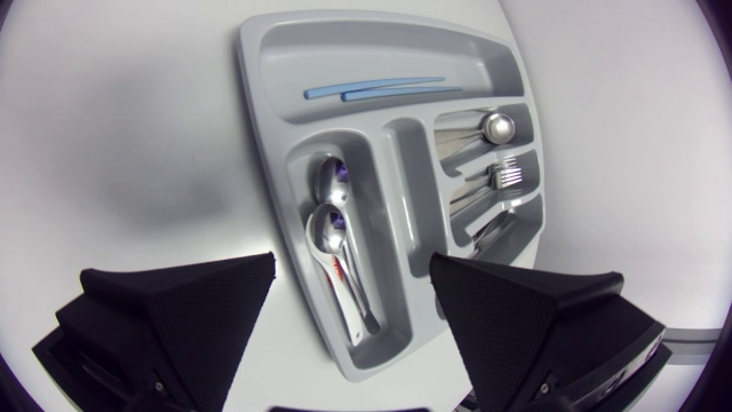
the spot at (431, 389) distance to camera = 28 centimetres
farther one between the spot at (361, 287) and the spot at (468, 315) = the spot at (361, 287)
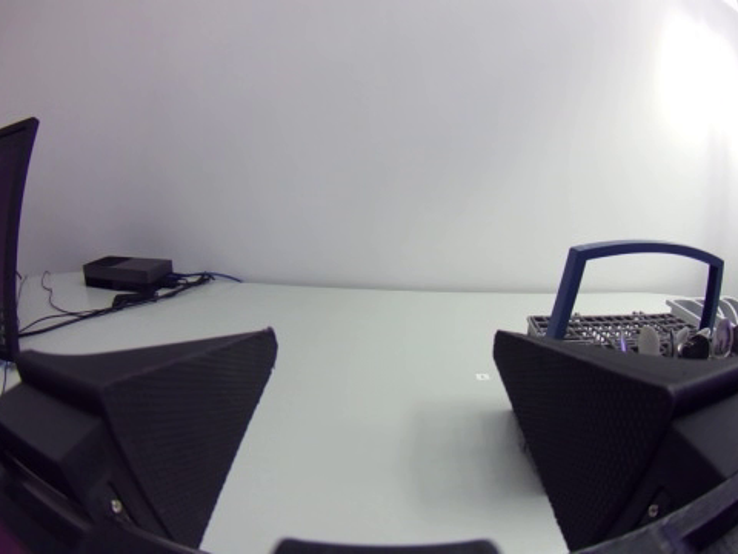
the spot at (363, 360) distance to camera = 49 centimetres
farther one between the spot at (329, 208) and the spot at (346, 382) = the spot at (329, 208)
